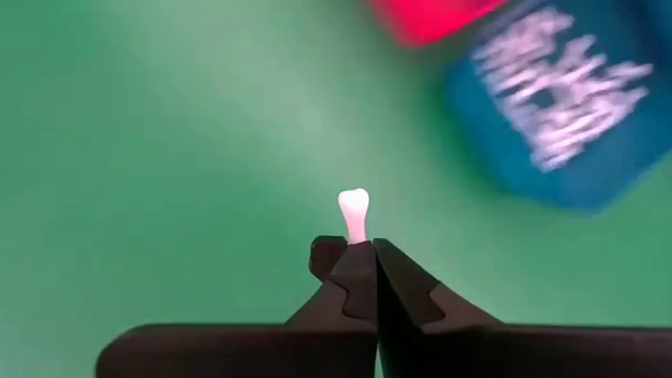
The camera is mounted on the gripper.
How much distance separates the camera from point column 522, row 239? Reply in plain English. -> Roughly 283 millimetres.
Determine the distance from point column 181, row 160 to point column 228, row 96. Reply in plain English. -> The distance is about 52 millimetres.
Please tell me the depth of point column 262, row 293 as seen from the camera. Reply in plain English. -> The camera is 240 millimetres from point column 262, row 293.
